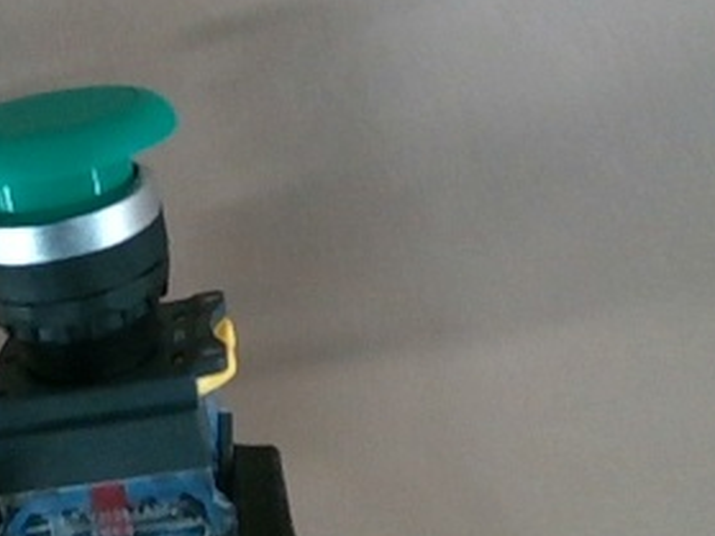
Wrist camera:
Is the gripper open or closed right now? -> Can't tell, no gripper jaws are clearly visible.
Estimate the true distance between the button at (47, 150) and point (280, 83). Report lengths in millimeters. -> 74mm
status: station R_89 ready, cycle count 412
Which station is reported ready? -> R_89
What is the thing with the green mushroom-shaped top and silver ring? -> It's a push button switch.
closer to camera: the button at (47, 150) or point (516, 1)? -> the button at (47, 150)
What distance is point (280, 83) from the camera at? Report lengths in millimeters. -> 194mm
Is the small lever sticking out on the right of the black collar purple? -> No, it's yellow.
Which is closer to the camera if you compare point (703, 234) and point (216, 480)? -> point (216, 480)
